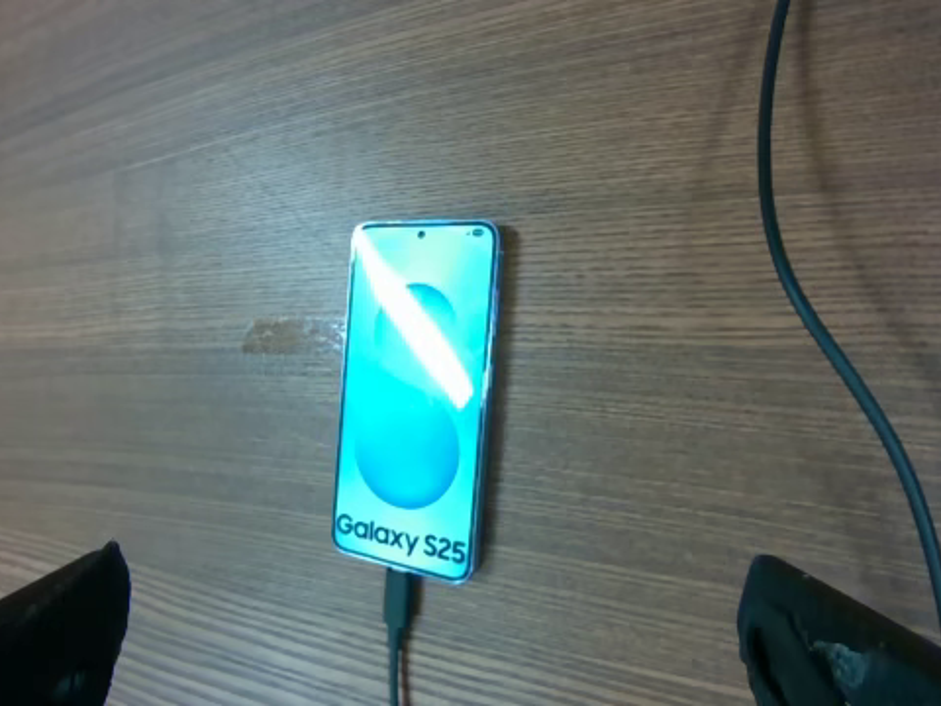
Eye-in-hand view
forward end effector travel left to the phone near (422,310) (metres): 0.180
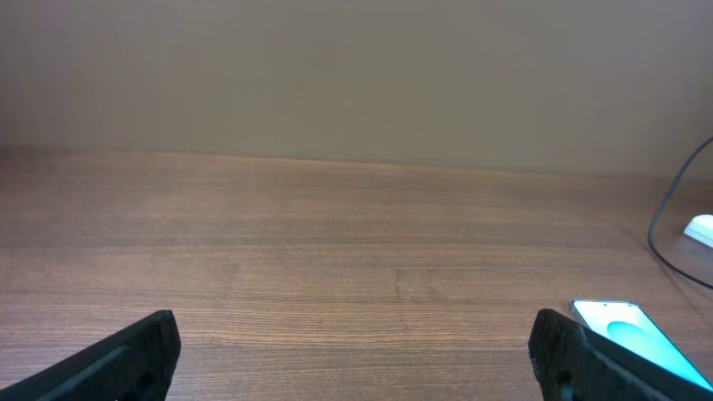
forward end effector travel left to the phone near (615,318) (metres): 0.192
